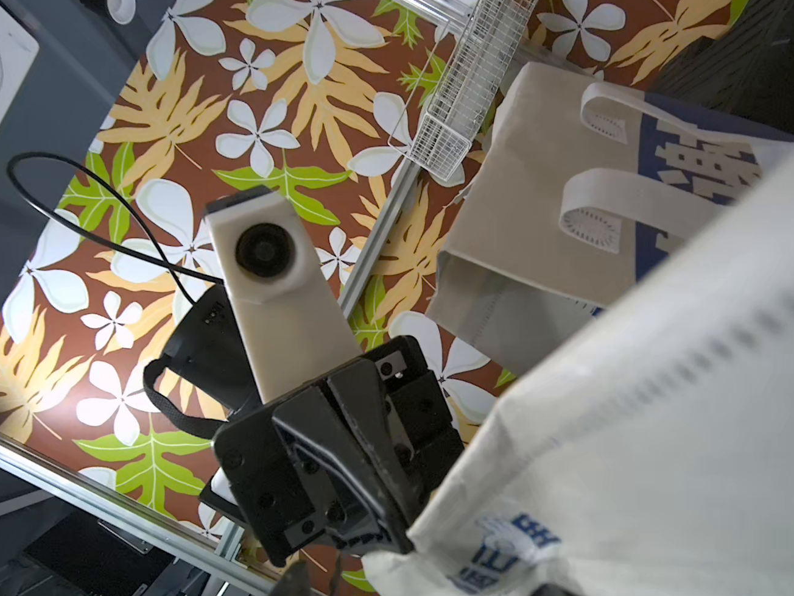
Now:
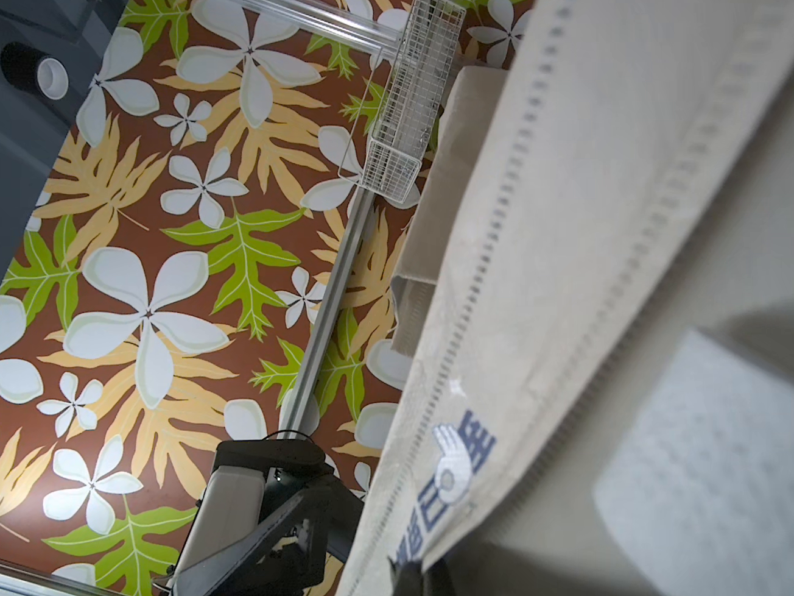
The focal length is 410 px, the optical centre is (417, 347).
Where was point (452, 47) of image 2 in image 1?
[519, 31]
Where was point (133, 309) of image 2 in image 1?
[178, 242]
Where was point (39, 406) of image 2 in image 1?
[83, 318]
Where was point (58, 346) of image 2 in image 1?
[106, 265]
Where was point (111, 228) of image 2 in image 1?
[167, 161]
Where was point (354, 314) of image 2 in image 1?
[383, 281]
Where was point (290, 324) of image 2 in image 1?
[321, 281]
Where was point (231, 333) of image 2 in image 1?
hidden
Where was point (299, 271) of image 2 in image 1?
[337, 231]
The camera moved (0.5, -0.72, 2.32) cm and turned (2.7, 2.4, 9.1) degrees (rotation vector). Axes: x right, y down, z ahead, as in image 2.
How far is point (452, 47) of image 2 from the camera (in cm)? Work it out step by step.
In image 1: (519, 31)
Lens distortion: small, but non-square pixels can throw off triangulation
Depth by eye: about 64.3 cm
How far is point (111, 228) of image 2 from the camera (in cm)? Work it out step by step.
In image 1: (167, 161)
Lens distortion: small, but non-square pixels can throw off triangulation
Depth by eye: about 71.5 cm
